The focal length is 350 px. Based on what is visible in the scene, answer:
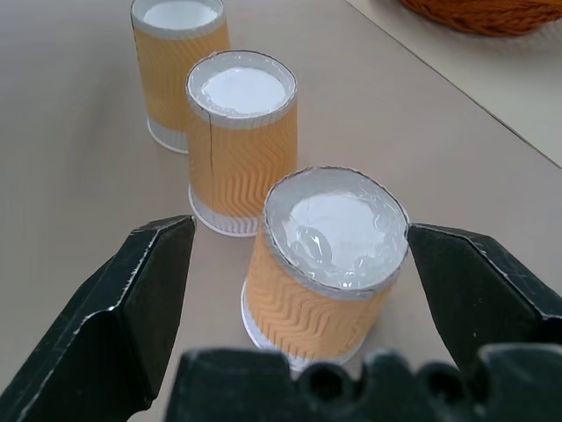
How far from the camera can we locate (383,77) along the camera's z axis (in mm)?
325

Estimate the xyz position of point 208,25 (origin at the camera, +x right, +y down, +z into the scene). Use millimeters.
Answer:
(-38, -106, 197)

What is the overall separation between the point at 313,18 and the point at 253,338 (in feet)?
1.13

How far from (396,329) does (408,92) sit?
0.22 meters

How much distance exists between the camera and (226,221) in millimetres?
210

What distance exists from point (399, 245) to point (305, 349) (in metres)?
0.07

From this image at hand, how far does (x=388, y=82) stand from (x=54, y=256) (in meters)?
0.30

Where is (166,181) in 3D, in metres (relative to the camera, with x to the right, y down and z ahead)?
(-0.074, -0.019, 0.235)

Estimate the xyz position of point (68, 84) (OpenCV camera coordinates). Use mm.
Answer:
(-170, -103, 283)

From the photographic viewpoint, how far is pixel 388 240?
12.5 centimetres

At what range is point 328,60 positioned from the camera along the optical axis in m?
0.33

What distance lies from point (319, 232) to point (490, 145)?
234 mm

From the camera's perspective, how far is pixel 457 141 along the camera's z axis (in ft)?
0.93

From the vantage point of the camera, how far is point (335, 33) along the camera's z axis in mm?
364

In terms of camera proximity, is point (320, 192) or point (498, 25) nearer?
point (320, 192)

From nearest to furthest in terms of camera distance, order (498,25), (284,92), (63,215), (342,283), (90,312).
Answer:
(90,312) < (342,283) < (284,92) < (63,215) < (498,25)

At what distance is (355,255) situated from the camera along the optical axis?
0.12 meters

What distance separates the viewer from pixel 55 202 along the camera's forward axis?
219mm

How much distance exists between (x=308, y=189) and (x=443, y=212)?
14.5 cm

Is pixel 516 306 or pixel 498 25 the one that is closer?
pixel 516 306

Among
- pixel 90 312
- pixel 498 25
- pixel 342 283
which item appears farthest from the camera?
pixel 498 25

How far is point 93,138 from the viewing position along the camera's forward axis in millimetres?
252
